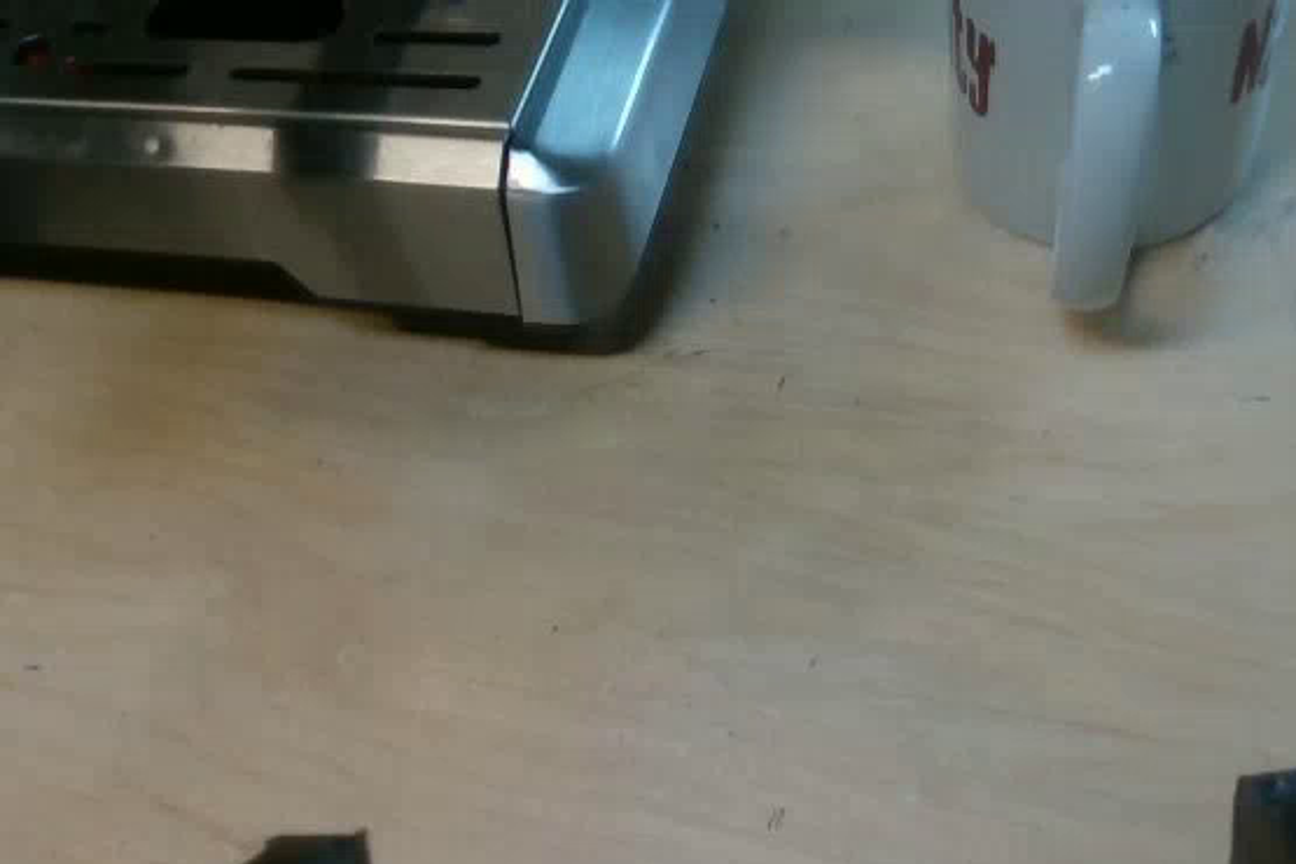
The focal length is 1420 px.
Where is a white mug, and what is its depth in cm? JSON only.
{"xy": [1122, 106], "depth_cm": 29.4}
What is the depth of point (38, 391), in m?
0.39
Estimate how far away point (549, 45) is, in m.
0.35
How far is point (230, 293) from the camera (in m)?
0.40
